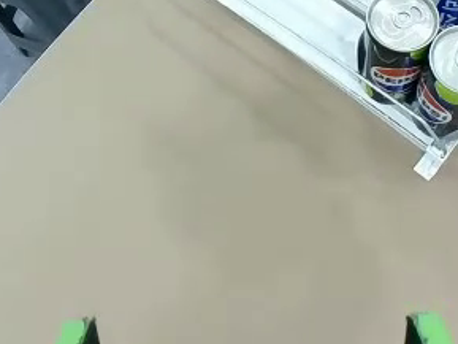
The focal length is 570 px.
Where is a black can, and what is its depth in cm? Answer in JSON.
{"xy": [401, 26], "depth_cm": 38.6}
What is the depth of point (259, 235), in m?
0.49
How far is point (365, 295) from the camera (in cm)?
46.3
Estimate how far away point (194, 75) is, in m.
0.54
